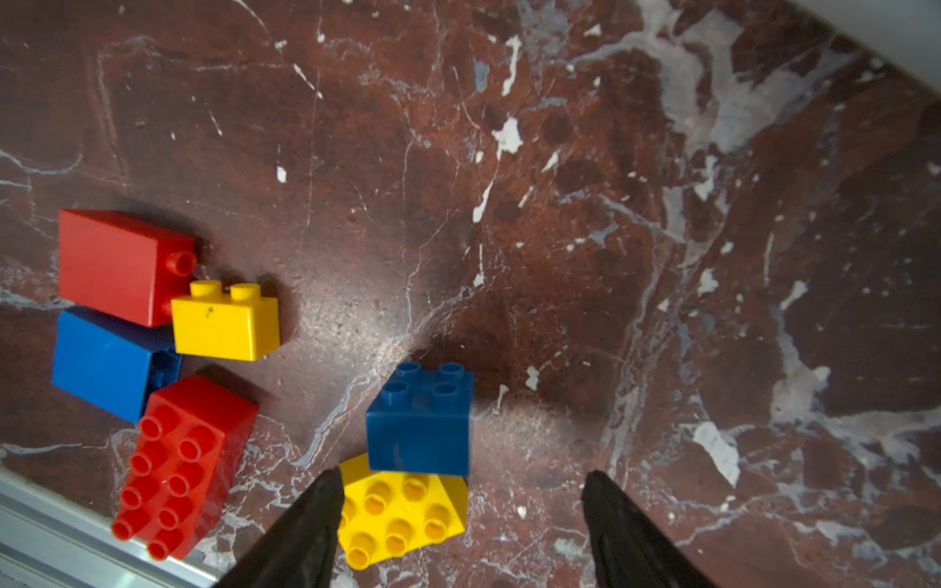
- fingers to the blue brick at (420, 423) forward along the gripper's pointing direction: 1.2 cm.
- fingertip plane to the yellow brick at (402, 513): 1.3 cm.
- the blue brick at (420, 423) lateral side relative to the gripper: Left.
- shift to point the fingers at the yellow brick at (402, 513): Left 1.9 cm, down 3.3 cm.
